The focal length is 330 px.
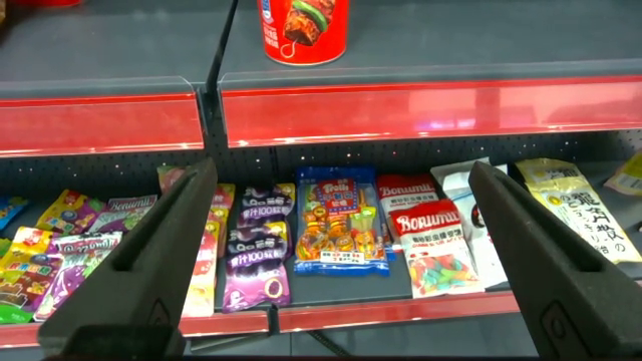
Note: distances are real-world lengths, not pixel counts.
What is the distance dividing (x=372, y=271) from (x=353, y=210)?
0.120 meters

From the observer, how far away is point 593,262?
8.2 centimetres

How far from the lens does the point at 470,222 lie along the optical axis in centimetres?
59.7

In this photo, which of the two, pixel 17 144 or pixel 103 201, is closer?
pixel 17 144

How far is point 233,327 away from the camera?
51.8cm

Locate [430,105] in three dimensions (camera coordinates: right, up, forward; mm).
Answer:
(93, 68, 276)

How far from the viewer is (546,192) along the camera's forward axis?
65.7 cm

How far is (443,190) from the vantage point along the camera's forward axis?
634 mm

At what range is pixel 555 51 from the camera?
0.939 ft

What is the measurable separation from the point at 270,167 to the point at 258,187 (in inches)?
1.87

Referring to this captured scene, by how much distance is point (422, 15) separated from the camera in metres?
0.330

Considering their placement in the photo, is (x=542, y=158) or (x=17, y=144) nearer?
(x=17, y=144)

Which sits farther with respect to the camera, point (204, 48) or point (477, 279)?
point (477, 279)

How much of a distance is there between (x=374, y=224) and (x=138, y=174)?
20.10 inches

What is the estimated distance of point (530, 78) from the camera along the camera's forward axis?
269 millimetres

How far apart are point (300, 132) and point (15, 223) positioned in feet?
2.395

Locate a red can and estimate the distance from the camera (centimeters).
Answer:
(306,30), 25.4 centimeters

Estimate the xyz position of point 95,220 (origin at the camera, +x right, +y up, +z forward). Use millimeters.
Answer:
(-449, -69, 644)
